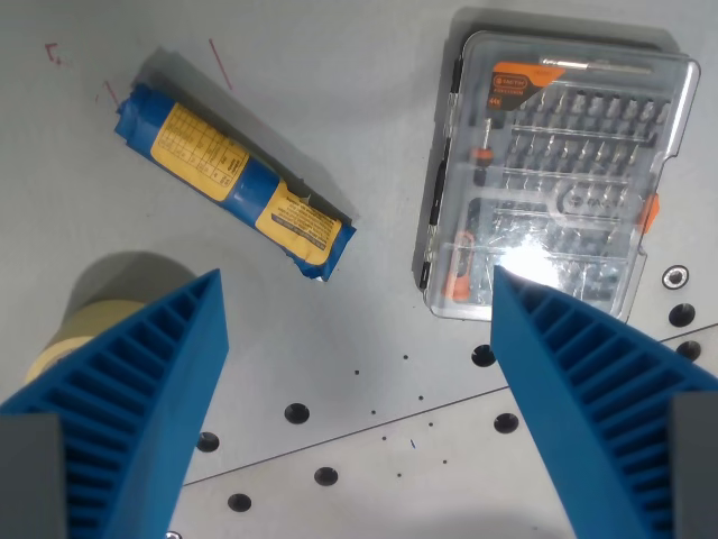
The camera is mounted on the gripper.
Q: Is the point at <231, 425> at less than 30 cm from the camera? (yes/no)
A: no
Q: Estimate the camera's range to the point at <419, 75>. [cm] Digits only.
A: 39.4
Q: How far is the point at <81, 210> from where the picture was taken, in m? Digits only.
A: 0.421
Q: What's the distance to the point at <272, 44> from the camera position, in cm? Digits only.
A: 38.5
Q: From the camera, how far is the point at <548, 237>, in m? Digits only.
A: 0.415
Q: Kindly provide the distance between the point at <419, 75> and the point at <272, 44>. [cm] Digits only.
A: 8.6
